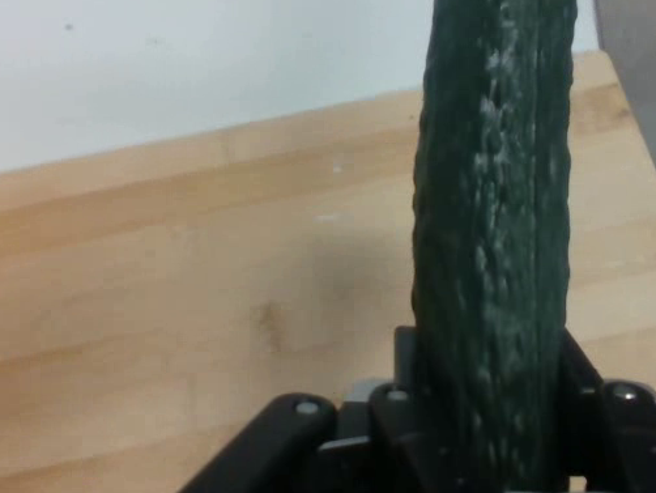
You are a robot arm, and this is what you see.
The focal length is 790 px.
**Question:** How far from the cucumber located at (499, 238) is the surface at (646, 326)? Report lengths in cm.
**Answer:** 22.1

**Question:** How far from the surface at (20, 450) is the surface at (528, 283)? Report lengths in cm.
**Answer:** 25.5

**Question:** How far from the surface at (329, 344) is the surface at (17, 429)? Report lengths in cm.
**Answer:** 13.2

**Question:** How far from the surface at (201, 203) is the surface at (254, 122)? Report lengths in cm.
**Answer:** 4.8

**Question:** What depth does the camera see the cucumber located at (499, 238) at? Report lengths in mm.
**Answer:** 147

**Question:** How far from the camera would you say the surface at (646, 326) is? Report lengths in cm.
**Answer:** 33.8

